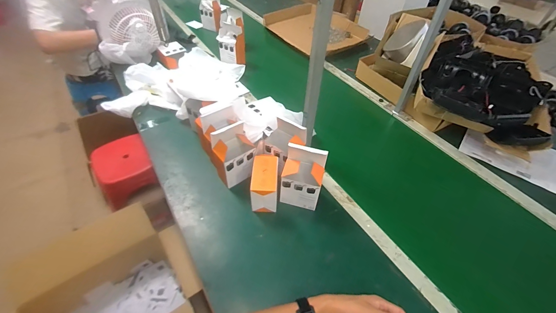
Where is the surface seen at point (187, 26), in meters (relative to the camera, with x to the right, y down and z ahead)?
(-0.472, -0.679, 1.350)

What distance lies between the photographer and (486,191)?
76.6cm

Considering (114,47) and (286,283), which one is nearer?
(286,283)

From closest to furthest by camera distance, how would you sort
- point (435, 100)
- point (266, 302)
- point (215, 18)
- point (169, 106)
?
point (266, 302) → point (435, 100) → point (169, 106) → point (215, 18)

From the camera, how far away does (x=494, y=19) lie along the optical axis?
2.000m

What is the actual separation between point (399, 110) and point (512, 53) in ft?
1.631

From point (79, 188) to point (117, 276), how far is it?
0.698 m

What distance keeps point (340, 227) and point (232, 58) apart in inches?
32.16

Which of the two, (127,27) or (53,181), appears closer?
(127,27)

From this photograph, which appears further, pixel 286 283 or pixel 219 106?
pixel 219 106

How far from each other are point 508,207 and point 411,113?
0.397 m

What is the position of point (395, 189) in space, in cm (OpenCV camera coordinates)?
(45.9, 12.7, 101.1)

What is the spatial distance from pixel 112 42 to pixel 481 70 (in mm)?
1307

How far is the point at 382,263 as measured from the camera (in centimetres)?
58.2

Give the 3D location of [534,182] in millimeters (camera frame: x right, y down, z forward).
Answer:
(750, 77, 757)

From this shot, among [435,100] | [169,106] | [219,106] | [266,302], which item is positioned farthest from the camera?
[169,106]

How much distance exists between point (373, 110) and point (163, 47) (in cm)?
89.1

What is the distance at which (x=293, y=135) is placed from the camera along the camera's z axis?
0.676 meters

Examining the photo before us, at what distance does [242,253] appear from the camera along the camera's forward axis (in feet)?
1.957

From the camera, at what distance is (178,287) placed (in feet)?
3.649

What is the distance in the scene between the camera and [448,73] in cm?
87.0

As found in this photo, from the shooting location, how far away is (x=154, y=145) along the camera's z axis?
790 mm

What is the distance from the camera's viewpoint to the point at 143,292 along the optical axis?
109.0cm
